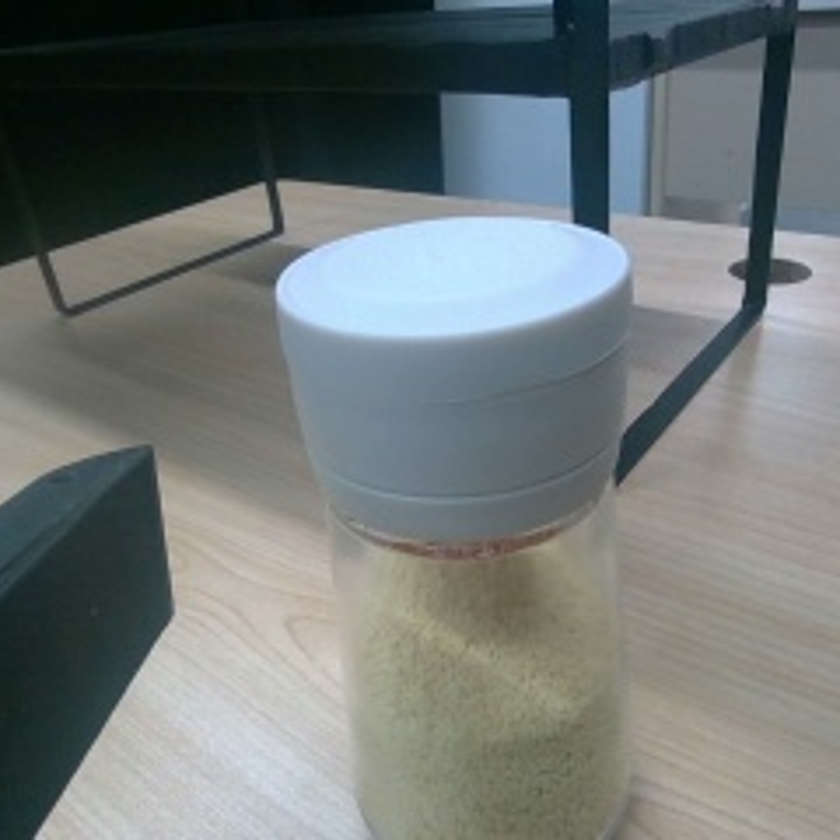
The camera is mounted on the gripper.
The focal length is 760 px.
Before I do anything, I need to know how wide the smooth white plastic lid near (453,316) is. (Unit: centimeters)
5.3

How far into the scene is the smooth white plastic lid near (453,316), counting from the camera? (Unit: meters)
0.108

